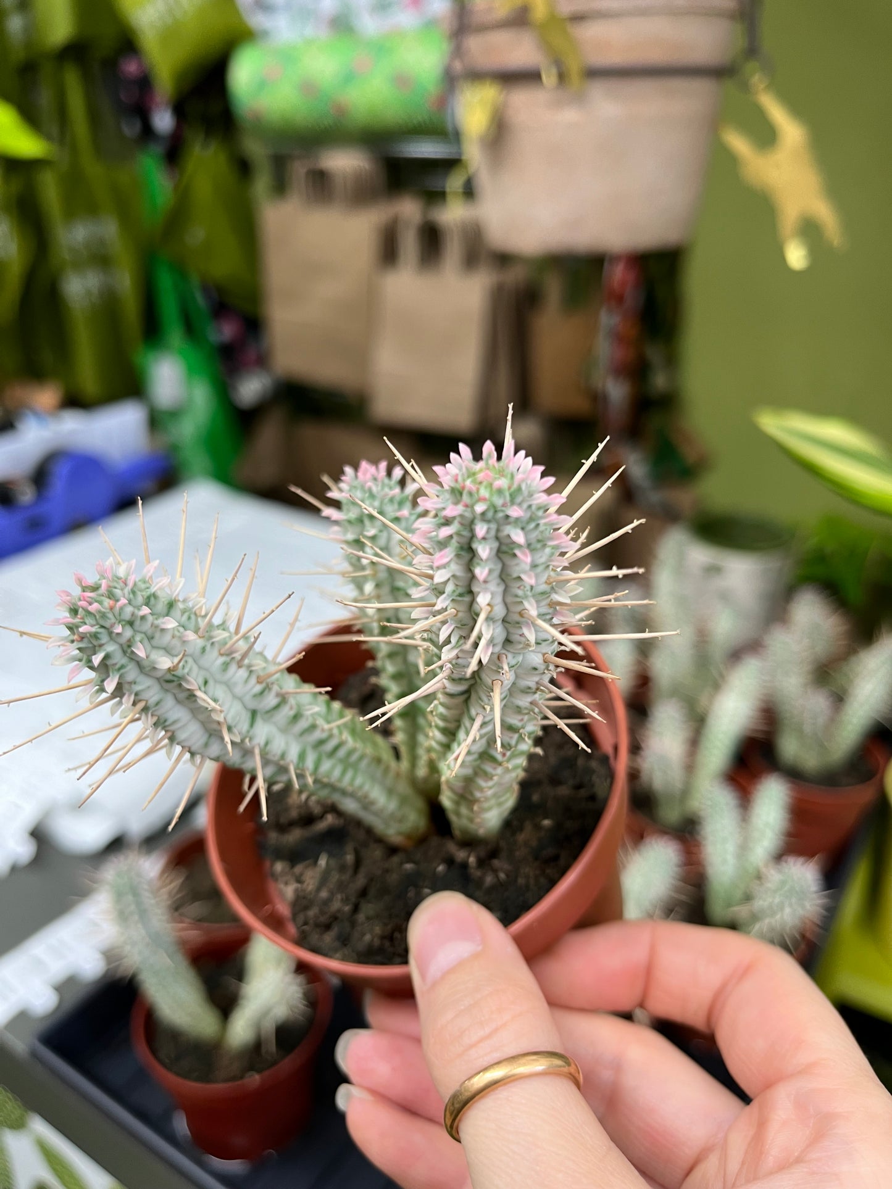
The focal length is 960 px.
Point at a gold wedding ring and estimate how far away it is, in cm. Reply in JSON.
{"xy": [503, 1077], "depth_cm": 12.9}
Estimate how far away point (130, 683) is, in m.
0.117
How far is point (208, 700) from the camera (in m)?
0.119
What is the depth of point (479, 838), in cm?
15.3
